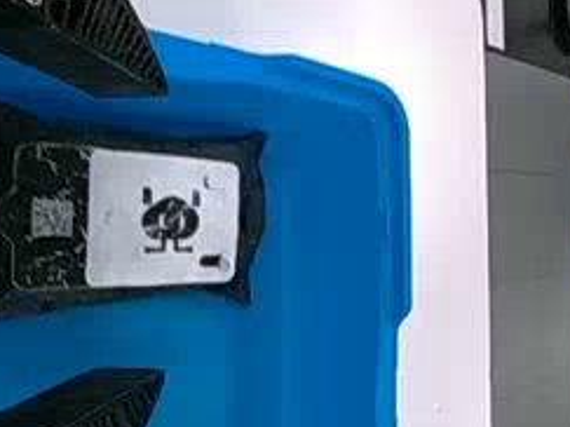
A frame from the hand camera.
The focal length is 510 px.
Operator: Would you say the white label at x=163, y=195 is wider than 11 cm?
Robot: No.
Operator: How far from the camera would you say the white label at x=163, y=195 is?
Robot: 21.5 cm.
